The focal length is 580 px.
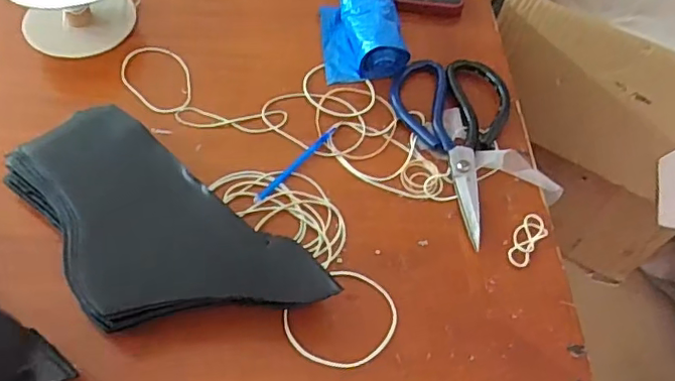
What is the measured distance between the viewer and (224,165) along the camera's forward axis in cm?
47.5

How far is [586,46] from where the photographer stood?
60.9 cm

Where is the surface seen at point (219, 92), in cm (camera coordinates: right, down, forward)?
(-10.7, -8.9, 52.6)

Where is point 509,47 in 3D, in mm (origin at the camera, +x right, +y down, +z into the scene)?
(195, -162, 648)

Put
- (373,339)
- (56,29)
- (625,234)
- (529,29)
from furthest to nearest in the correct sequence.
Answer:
(625,234) → (529,29) → (56,29) → (373,339)

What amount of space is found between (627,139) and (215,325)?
49.2cm

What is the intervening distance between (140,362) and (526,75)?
50.0 centimetres

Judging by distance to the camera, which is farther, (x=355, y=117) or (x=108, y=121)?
(x=355, y=117)

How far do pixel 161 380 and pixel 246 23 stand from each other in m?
0.350

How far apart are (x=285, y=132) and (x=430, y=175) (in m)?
0.129

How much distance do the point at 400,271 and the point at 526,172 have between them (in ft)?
0.484

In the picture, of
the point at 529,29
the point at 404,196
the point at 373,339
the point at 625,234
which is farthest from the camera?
the point at 625,234

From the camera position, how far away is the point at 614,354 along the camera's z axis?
94.0cm

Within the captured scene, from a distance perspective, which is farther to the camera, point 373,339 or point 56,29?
point 56,29

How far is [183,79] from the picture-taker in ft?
1.749

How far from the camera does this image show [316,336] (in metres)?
0.402

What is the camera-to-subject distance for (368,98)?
0.529 m

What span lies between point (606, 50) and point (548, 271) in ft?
0.952

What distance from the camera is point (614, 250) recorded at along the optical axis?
85.7cm

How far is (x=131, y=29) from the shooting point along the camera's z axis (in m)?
0.566

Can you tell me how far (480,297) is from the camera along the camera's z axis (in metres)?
0.426

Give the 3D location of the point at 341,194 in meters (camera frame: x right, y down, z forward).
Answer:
(0.003, 0.003, 0.469)
